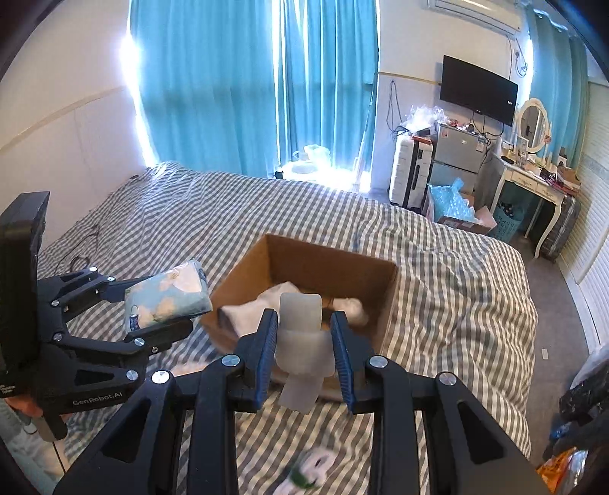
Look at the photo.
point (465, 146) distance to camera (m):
1.305
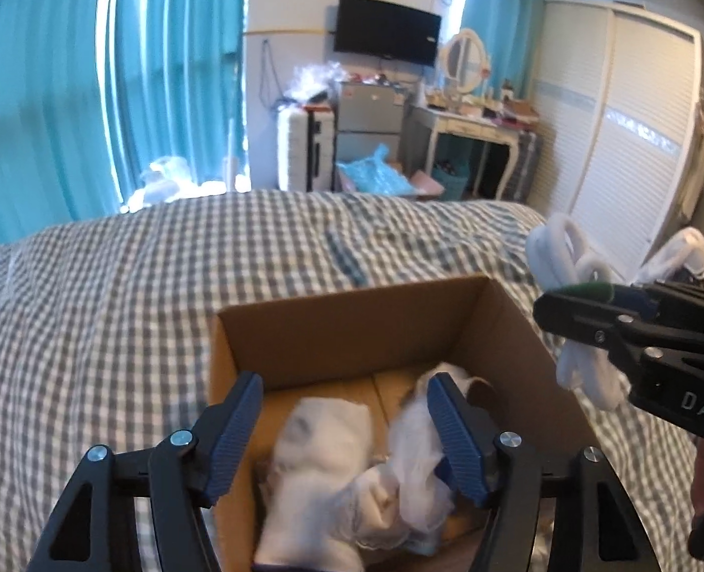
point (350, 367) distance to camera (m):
0.262
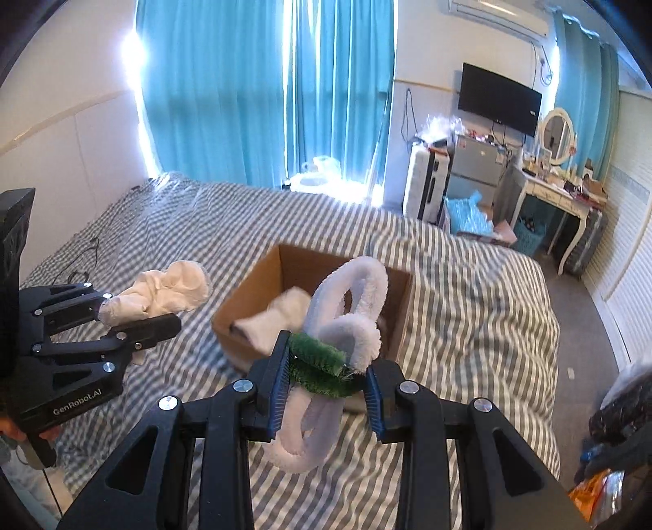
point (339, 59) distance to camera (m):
1.600
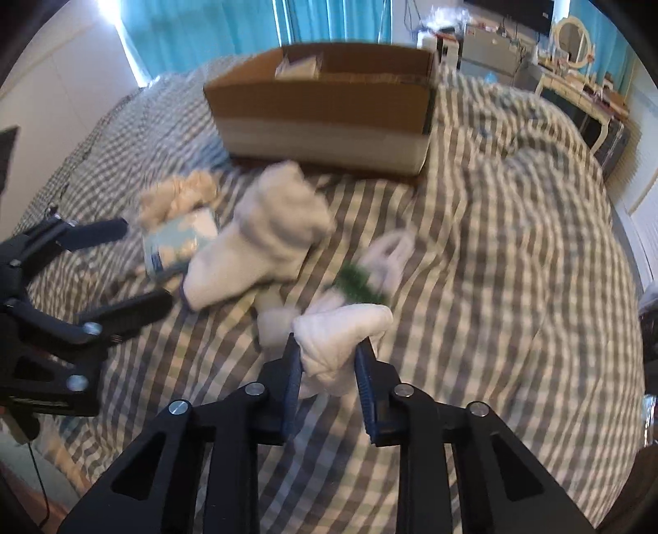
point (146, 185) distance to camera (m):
0.299
